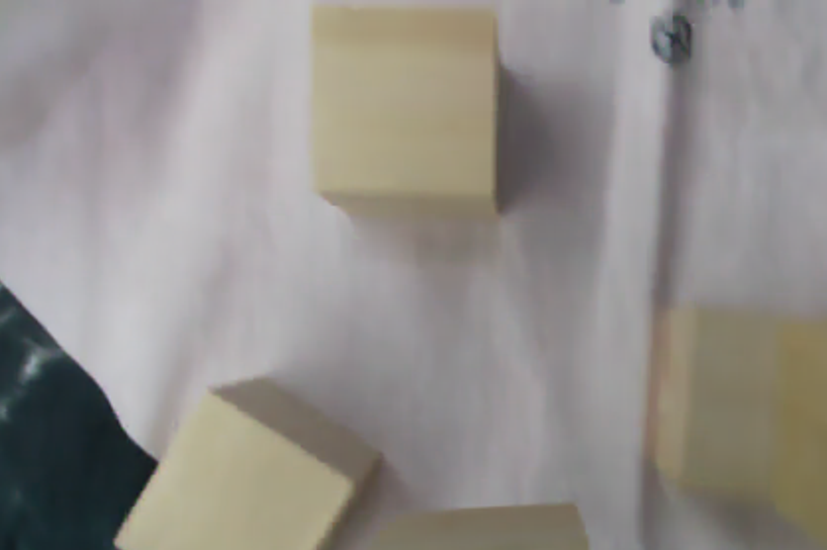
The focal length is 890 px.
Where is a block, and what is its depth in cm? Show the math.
Pixel: (264, 467)
Edges: (169, 447), (318, 547)
Size in the image = sqrt((318 - 169)^2 + (547 - 447)^2) = 179 px
True size ≈ 6.0 cm
Distance = focal length * true size / size in the image = 890 * 6.0 / 179 = 29.8 cm
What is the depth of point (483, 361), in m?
0.347
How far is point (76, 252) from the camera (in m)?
0.350
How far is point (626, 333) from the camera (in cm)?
34.4
